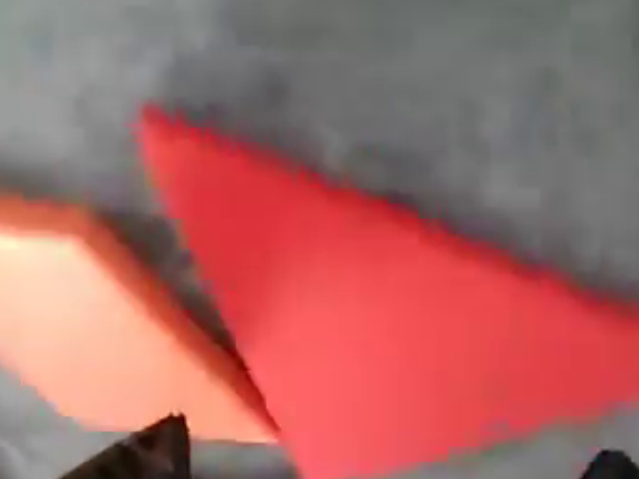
1. In this picture, how far from the camera is the red triangle seen at 428,331, in millimeters? Tell me briefly.
Somewhere near 131 millimetres.
2. Work out how far the spot at 183,103 is from the camera's viewpoint. Measure in millimeters. Tell me briefly.
Approximately 123 millimetres.
3. camera to the spot at 426,267 distance pls
Measure in millimeters. Answer in a sentence.
The camera is 127 millimetres from the spot at 426,267.
4. Where along the depth axis is the spot at 364,18, counting from the camera, in millimeters? Answer in a sentence.
That's 119 millimetres.
5. I'm wondering how far the red triangle seen at 428,331 is from the spot at 364,18. Measure in millimeters. Tell me briefly.
About 46 millimetres apart.
6. What's the as-the-crow-flies distance from the spot at 291,428 to the spot at 4,350, in millimeters? Tell me briefly.
~48 millimetres
7. Of the two, the spot at 232,206 and the spot at 99,432, which one is farther back? Answer in a sentence.
The more distant is the spot at 99,432.
